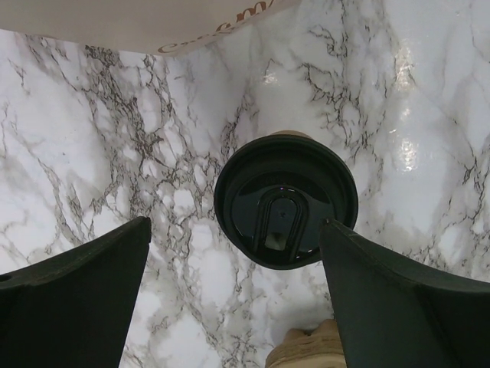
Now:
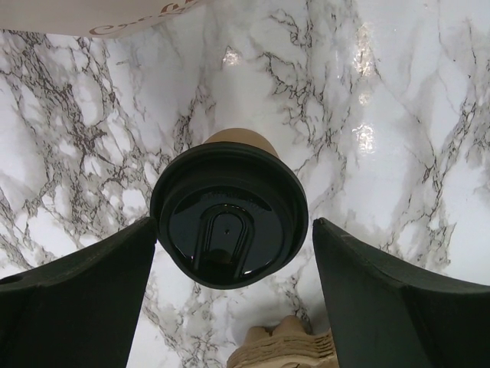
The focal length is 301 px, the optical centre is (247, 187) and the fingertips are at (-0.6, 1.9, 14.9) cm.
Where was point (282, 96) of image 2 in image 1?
[320, 102]
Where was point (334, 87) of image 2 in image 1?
[369, 93]
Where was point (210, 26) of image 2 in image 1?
[255, 42]
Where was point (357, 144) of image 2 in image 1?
[393, 146]
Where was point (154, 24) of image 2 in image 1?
[207, 43]
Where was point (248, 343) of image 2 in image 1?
[287, 341]
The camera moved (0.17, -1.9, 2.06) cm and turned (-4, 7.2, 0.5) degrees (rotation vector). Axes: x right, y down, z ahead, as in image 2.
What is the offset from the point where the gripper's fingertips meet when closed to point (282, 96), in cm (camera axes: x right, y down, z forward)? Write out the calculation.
Same point in image 1: (320, 102)
Lens distortion: small
Corrected for the turn = (320, 102) rotated by (4, -7.2, -0.5) degrees = (281, 80)
Shift in y = 80 - 96 = -16 px
Pixels from centre = 80 - 187 = -107 px
Depth = (focal length * move down - pixels from centre * move ahead) / shift = (301 * (-1.9) - (-107) * 2.06) / (-16) = (-571.9 - (-220.42)) / (-16) = -351.48 / (-16) = 22.0 cm
Right of the camera = (x - centre x) * depth / focal length = (282 - 247) * 22.0 / 301 = 2.6 cm
Down from the camera = (y - centre y) * depth / focal length = (96 - 187) * 22.0 / 301 = -6.7 cm
From the fingertips = (right, down, depth) - fingertips = (2.6, -6.7, 22.0) - (-0.6, 1.9, 14.9) = (3.2, -8.6, 7.1) cm
Between the fingers? no
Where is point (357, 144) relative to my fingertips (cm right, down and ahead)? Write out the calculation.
Same point in image 1: (393, 146)
Lens distortion: small
Corrected for the turn = (393, 146) rotated by (4, -7.2, -0.5) degrees = (350, 126)
Shift in y = 126 - 144 = -18 px
Pixels from centre = 126 - 187 = -61 px
Depth = (focal length * move down - pixels from centre * move ahead) / shift = (301 * (-1.9) - (-61) * 2.06) / (-18) = (-571.9 - (-125.66)) / (-18) = -446.24 / (-18) = 24.8 cm
Right of the camera = (x - centre x) * depth / focal length = (357 - 247) * 24.8 / 301 = 9.1 cm
Down from the camera = (y - centre y) * depth / focal length = (144 - 187) * 24.8 / 301 = -3.5 cm
From the fingertips = (right, down, depth) - fingertips = (9.1, -3.5, 24.8) - (-0.6, 1.9, 14.9) = (9.7, -5.4, 9.9) cm
Between the fingers? no
